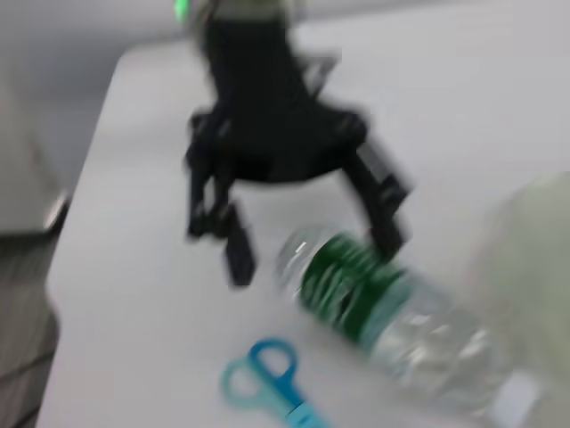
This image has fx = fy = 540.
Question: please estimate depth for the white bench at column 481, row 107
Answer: 0.532 m from the camera.

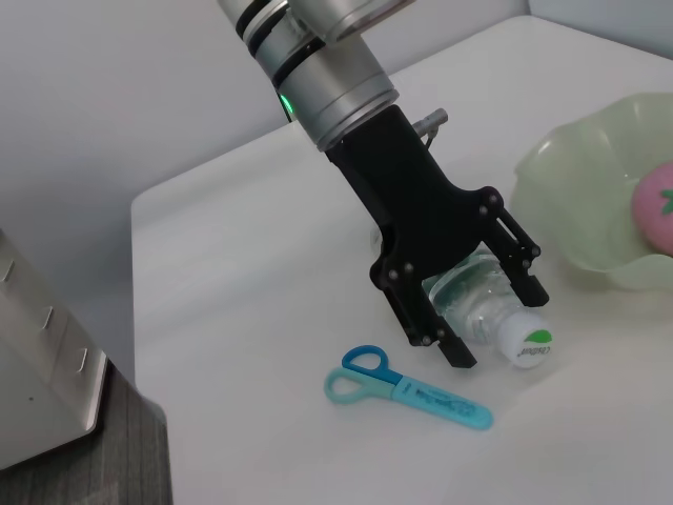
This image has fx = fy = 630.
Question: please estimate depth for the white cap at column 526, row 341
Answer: 0.381 m from the camera.

